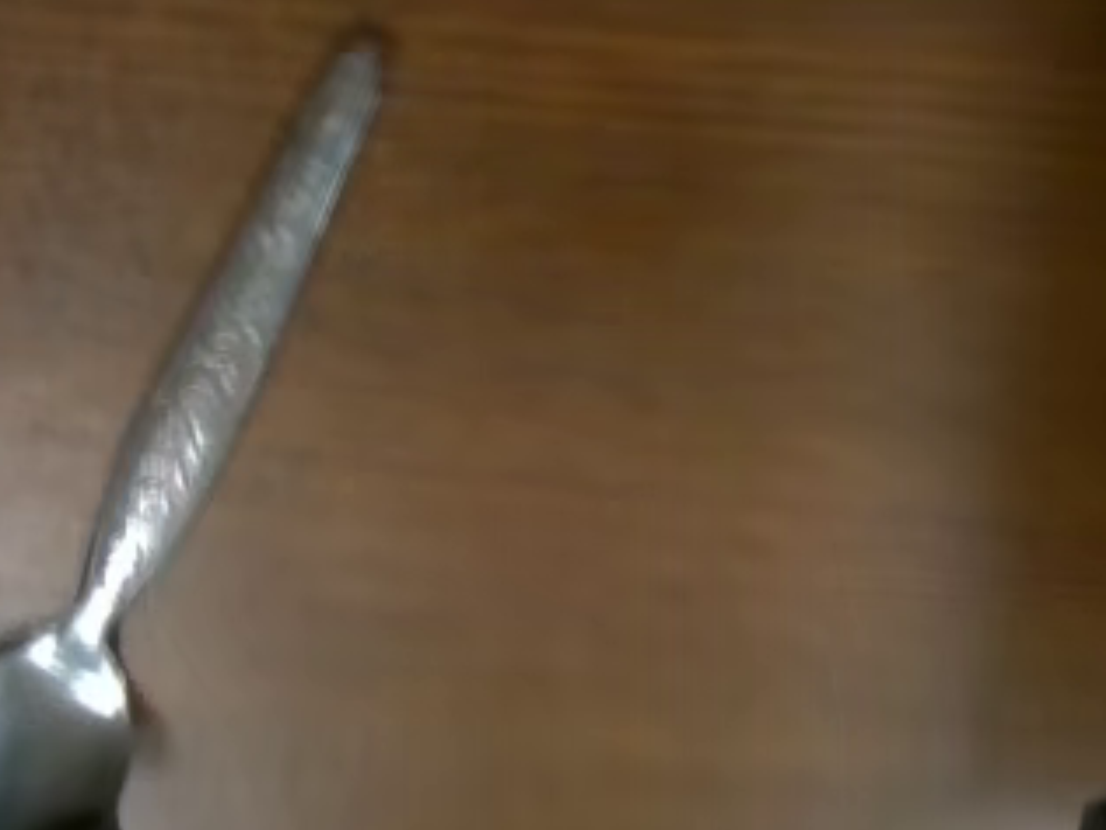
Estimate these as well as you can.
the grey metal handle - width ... 1 cm.
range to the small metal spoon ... 16 cm.
